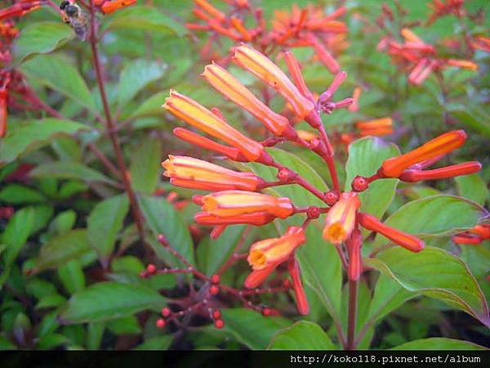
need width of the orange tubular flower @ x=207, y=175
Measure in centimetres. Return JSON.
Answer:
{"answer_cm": 0.6}
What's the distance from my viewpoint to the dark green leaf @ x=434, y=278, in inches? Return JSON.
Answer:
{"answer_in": 6.7}
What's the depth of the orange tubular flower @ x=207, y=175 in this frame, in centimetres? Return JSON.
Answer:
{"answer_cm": 15.9}
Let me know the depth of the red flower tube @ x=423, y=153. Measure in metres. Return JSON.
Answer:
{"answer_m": 0.158}
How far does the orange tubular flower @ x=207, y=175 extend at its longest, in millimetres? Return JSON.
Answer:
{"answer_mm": 21}
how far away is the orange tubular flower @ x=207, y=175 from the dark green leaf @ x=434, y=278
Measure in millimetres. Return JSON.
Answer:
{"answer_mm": 59}
